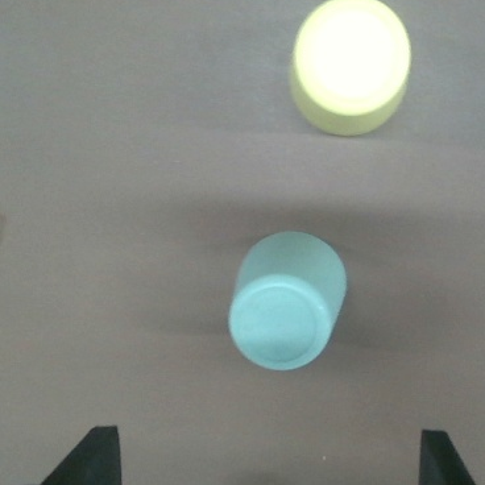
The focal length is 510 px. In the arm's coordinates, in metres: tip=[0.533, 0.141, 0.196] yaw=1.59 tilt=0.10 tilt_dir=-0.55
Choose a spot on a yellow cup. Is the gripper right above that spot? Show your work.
Yellow cup: pixel (351, 65)
Spot straight below the gripper: (298, 323)
Gap right in the picture ≈ 0.029 m
Gap up in the picture ≈ 0.132 m
Picture right, in the arm's axes = (cos(yaw), sin(yaw)) = (cos(1.59), sin(1.59)) = (-0.019, 1.000)
Picture up, in the arm's axes = (-sin(yaw), cos(yaw)) = (-1.000, -0.019)
Move = gap right · picture right + gap up · picture up = 0.029 · (-0.019, 1.000) + 0.132 · (-1.000, -0.019) = (-0.133, 0.026) m
New position = tip + move = (0.533, 0.141) + (-0.133, 0.026) = (0.400, 0.167) m
Length of the move = √((-0.133)² + 0.026²) = 0.136 m
Lined up (within 0.02 m)? 0.136 ≥ 0.02, so no
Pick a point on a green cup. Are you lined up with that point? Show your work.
Green cup: pixel (287, 301)
Spot straight below the gripper: (298, 323)
Gap right in the picture ≈ -0.006 m
Gap up in the picture ≈ 0.012 m
Picture right, in the arm's axes = (cos(yaw), sin(yaw)) = (cos(1.59), sin(1.59)) = (-0.019, 1.000)
Picture up, in the arm's axes = (-sin(yaw), cos(yaw)) = (-1.000, -0.019)
Move = gap right · picture right + gap up · picture up = -0.006 · (-0.019, 1.000) + 0.012 · (-1.000, -0.019) = (-0.012, -0.006) m
New position = tip + move = (0.533, 0.141) + (-0.012, -0.006) = (0.521, 0.135) m
Length of the move = √((-0.012)² + (-0.006)²) = 0.013 m
Lined up (within 0.02 m)? 0.013 < 0.02, so yes
